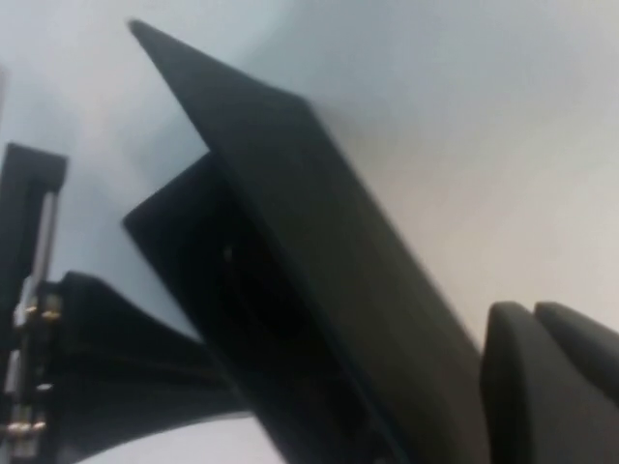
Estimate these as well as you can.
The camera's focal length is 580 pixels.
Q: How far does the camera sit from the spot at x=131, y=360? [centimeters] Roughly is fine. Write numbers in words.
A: Eighteen centimetres.
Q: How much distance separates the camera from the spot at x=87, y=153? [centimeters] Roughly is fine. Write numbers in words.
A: Twenty-four centimetres.
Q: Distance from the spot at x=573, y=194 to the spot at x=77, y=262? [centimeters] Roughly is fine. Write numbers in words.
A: Nineteen centimetres.
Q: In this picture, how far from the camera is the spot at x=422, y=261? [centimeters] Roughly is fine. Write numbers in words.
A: Twenty-one centimetres.
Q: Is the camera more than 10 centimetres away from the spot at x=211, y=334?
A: Yes.
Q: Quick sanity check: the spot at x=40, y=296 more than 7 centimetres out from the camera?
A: Yes.
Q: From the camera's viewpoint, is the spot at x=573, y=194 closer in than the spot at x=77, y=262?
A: Yes.
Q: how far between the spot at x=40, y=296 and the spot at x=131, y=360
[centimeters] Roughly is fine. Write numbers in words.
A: Three centimetres.
